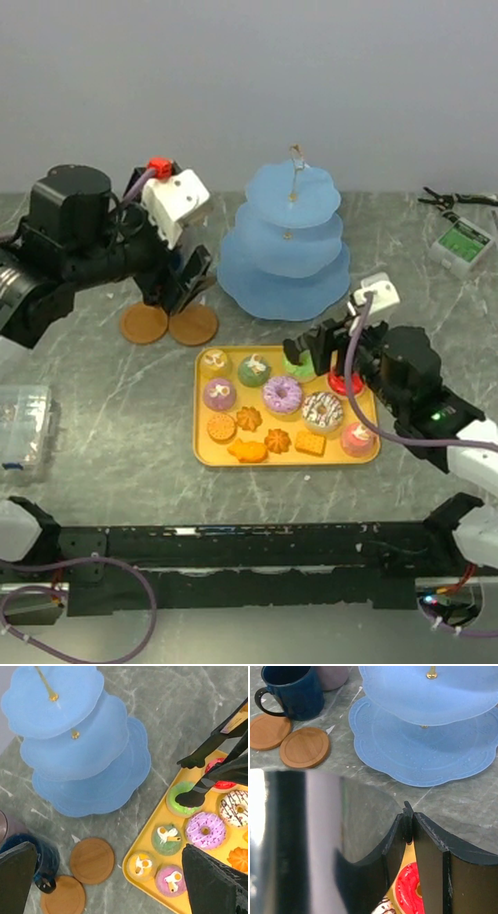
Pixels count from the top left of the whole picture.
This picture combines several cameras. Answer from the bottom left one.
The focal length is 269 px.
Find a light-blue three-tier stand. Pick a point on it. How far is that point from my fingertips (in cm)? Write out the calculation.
Where the fingertips would meet: pixel (107, 848), depth ≈ 14.9 cm
Light-blue three-tier stand: pixel (86, 747), depth ≈ 48.1 cm
Ahead = object depth − fingertip depth = 48.1 − 14.9 = 33.2 cm
Right of the fingertips ≈ -5.2 cm
Down from the fingertips ≈ -14.1 cm
Distance = √(ahead² + right² + down²) = √(33.2² + (-5.2)² + (-14.1)²) = 36.4 cm
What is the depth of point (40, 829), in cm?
56.5
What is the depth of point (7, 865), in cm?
11.1
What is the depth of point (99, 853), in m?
0.519
